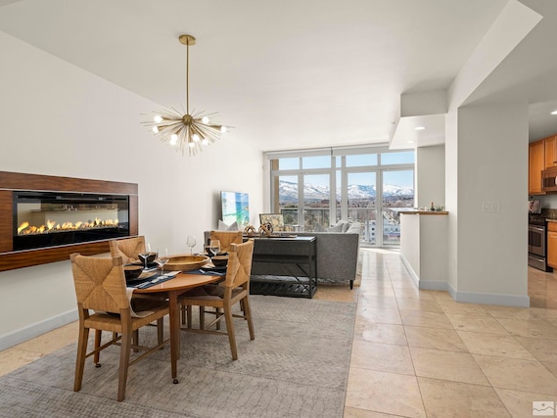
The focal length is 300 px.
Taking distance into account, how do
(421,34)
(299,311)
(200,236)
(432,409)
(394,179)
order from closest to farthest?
(432,409) < (421,34) < (299,311) < (200,236) < (394,179)

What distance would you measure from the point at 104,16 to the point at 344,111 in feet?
12.1

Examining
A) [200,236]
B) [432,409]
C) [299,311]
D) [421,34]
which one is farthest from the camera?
[200,236]

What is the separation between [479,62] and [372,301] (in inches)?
111

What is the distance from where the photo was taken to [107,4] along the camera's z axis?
2.31 metres

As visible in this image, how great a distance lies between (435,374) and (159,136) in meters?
4.35

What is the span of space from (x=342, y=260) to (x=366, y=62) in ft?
8.44

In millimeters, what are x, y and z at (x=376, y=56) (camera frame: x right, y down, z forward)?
(1032, -1611, 3150)

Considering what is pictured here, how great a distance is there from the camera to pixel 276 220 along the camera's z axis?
8141 millimetres

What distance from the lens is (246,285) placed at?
2723 mm

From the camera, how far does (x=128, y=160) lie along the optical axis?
13.0 feet

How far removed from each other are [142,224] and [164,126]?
70.8 inches

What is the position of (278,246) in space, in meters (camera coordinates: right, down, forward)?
(0.00, 0.52, 4.19)

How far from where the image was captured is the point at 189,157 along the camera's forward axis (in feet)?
17.3

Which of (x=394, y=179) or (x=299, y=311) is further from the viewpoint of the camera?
(x=394, y=179)

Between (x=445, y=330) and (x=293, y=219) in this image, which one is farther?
(x=293, y=219)

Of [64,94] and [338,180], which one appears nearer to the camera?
[64,94]

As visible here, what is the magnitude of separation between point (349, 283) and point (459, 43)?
3181 millimetres

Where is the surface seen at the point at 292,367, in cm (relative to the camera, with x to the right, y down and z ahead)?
(10, 118, 223)

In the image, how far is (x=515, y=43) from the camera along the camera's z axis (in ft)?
7.35

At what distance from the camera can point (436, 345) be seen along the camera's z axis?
100 inches

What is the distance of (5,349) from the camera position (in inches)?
102

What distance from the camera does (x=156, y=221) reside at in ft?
14.5
